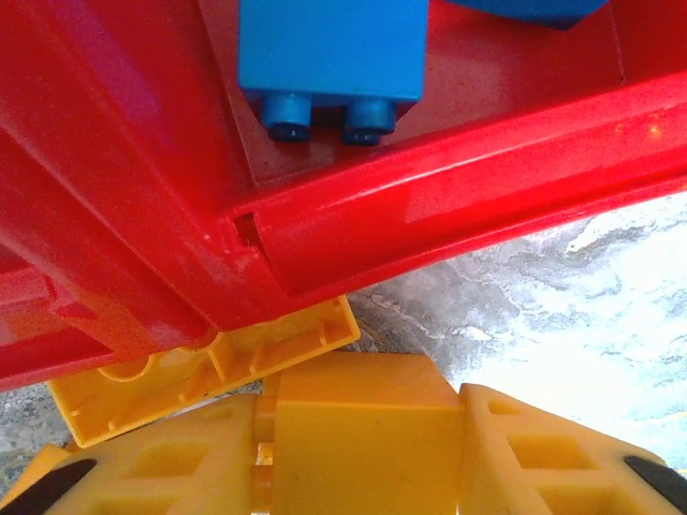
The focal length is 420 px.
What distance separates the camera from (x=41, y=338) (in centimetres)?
6.8

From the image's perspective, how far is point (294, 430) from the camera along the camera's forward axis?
78 millimetres

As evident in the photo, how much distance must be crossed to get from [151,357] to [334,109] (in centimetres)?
6.3

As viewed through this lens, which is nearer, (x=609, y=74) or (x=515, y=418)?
(x=515, y=418)

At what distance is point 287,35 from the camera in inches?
2.73

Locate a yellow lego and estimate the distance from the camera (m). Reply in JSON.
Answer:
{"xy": [354, 413], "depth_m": 0.078}

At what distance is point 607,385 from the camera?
11.9 centimetres

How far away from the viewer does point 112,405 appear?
89 millimetres

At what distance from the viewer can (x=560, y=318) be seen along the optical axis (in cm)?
11.6

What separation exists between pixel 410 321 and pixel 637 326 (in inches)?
2.57

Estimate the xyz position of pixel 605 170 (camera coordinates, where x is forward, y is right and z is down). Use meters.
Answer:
(0.072, 0.044, -0.015)

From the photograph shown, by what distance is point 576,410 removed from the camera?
0.120 metres

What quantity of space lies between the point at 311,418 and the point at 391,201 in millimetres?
43

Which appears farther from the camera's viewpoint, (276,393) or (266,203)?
(276,393)

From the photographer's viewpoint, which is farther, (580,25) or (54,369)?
(580,25)

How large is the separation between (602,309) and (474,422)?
0.211ft

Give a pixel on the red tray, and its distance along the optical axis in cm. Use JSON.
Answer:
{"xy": [451, 204], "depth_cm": 6.9}

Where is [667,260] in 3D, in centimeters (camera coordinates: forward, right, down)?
(11.6, 8.9, 0.1)

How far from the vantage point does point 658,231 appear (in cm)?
11.5
